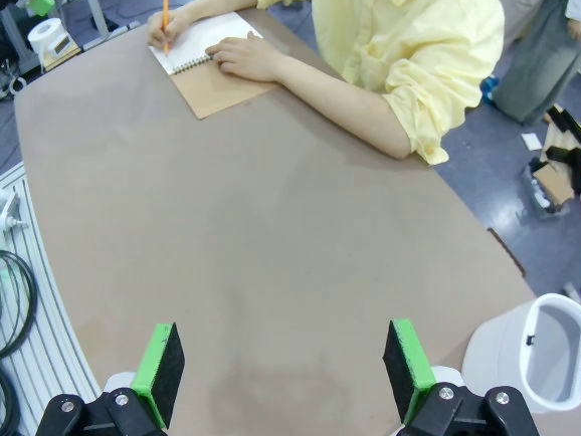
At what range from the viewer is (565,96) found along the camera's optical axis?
2.191 m

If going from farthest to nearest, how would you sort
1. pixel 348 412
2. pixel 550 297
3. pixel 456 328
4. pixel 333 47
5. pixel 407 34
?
pixel 333 47 → pixel 407 34 → pixel 456 328 → pixel 348 412 → pixel 550 297

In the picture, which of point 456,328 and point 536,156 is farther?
point 536,156

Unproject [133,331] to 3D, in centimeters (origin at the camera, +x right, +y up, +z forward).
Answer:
(-20.4, -14.6, 42.9)

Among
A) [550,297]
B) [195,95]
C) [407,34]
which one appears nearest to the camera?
[550,297]

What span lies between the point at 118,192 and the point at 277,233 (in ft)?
0.837

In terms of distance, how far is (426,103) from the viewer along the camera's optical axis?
1.678 ft

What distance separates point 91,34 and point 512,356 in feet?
9.427

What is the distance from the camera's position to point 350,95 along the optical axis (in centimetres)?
55.7

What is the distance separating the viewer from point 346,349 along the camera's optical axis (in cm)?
43.8

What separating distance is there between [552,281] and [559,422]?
4.651 ft

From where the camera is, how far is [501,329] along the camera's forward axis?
1.235ft

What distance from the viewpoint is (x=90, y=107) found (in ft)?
1.950

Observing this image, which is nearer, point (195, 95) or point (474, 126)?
point (195, 95)

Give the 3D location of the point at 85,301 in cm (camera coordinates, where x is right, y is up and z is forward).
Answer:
(-28.2, -11.4, 44.0)

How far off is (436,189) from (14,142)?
2.078 meters

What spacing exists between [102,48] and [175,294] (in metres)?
0.590

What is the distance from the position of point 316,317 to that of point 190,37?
0.609 m

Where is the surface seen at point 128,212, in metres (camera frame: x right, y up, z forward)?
(-0.240, 0.009, 0.505)

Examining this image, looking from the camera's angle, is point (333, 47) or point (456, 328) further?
point (333, 47)

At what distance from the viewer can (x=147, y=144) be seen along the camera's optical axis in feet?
1.841

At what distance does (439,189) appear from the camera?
555 millimetres

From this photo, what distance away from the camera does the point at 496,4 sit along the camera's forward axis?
460mm
